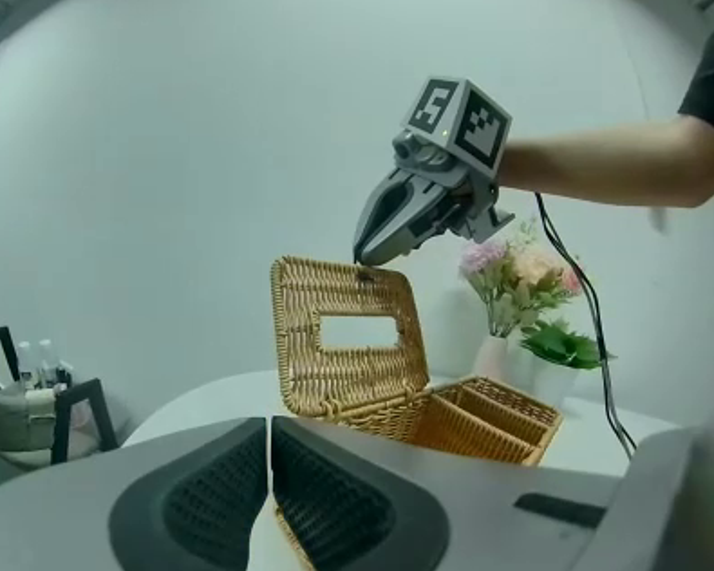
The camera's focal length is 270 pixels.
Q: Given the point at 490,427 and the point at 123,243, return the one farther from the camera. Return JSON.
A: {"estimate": "point at 123,243"}
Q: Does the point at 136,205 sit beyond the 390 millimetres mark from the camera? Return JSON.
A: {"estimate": true}
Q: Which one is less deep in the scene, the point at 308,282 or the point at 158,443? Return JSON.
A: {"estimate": "point at 158,443"}
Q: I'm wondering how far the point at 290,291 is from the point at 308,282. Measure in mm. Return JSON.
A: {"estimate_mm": 21}
